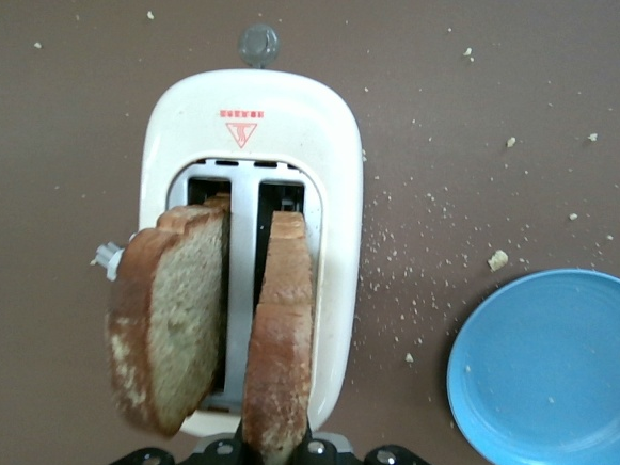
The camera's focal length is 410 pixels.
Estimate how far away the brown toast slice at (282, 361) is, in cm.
10.9
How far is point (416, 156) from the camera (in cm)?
37.2
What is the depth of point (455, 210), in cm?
37.5
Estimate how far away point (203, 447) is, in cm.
12.0
